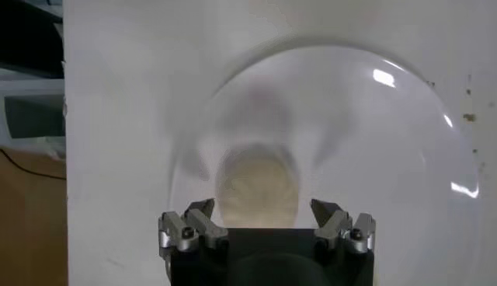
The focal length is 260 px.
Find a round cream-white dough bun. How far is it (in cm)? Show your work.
Position in the image: (258, 186)
Edges: (217, 191), (297, 191)
Apparent size = 297 - 217 = 80 px
Physical size ≈ 8.4 cm
Distance from the camera = focal length * physical size / apparent size = 260 * 8.4 / 80 = 27.3 cm
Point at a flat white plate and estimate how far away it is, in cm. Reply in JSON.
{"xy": [404, 139], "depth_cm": 27.9}
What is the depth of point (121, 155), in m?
0.262
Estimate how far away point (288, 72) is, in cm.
25.5
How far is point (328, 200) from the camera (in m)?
0.272
